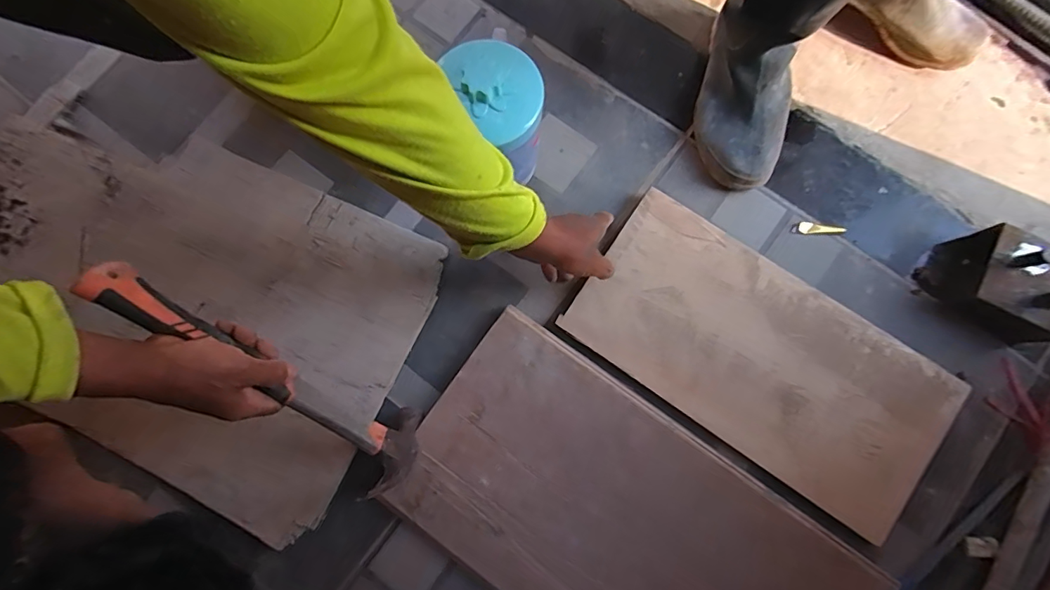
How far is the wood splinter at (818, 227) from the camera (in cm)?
59.4
